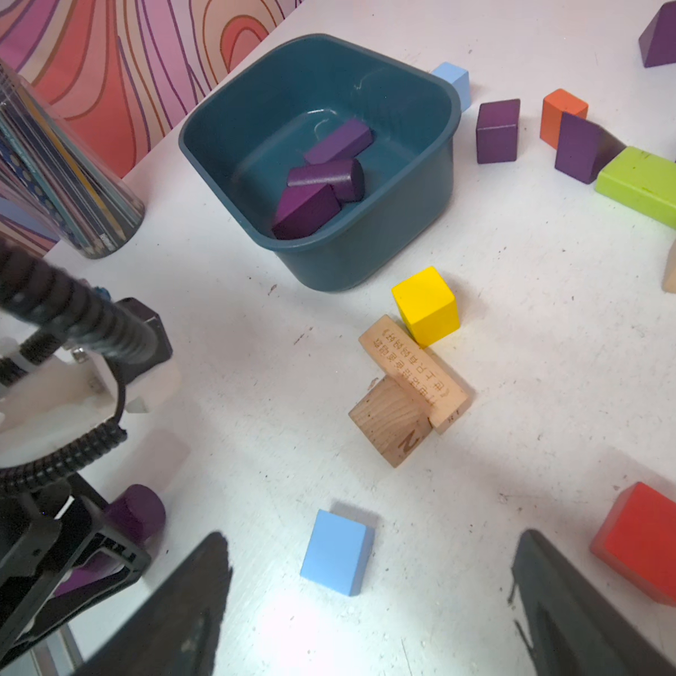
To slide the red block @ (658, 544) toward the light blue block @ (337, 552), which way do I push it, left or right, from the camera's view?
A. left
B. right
A
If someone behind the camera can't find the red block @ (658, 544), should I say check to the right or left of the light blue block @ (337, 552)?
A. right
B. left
A
